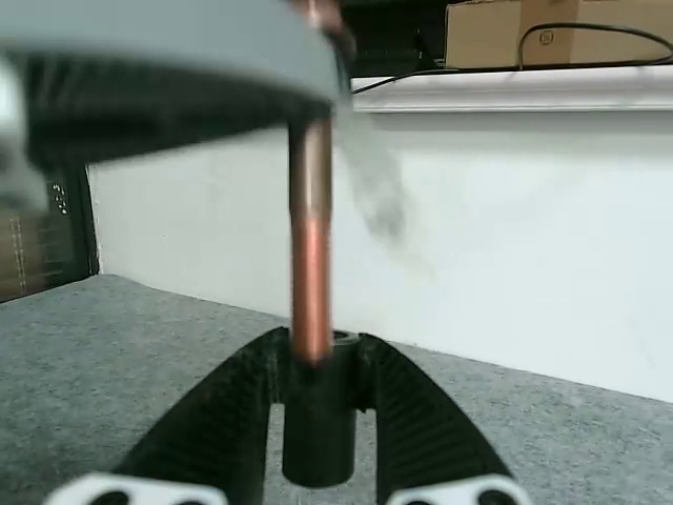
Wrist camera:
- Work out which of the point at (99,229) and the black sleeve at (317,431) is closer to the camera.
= black sleeve at (317,431)
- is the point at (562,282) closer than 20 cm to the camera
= no
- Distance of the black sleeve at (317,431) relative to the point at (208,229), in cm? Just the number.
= 52.1
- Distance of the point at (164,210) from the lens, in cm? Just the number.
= 63.2
